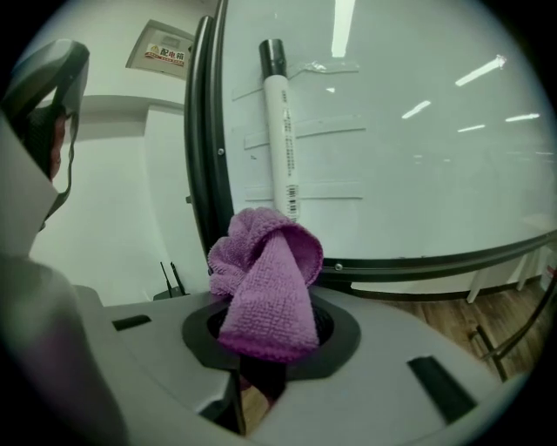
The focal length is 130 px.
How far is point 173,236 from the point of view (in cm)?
64.8

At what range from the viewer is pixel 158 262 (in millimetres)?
605

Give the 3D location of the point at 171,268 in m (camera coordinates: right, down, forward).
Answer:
(-0.627, 0.300, 0.635)

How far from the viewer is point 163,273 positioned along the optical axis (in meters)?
0.616

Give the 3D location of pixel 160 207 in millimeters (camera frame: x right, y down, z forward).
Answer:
(-654, -64, 603)

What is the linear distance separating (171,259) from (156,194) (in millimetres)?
385

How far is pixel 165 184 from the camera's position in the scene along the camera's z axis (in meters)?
0.613

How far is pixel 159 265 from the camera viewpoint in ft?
1.989

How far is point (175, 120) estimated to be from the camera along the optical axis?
0.568 metres

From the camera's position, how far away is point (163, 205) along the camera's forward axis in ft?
2.004

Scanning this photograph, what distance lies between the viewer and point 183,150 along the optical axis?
661 millimetres

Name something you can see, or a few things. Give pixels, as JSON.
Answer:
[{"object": "cloth", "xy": [265, 288]}, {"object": "marker pen", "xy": [280, 131]}, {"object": "whiteboard", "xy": [418, 158]}]
